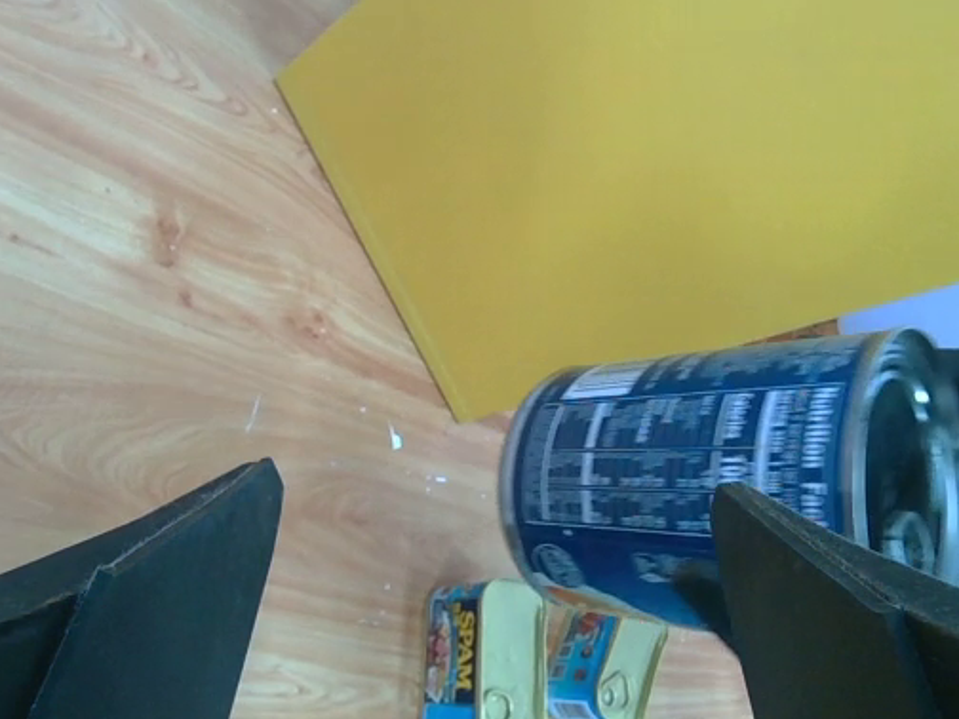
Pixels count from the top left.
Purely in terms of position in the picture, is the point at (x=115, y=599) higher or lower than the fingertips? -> lower
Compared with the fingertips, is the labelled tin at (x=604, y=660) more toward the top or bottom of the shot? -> bottom
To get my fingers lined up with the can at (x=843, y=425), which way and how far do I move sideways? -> 7.4 cm right
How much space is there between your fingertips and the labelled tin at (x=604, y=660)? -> about 36.5 cm
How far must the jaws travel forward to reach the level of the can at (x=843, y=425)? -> about 1.8 cm
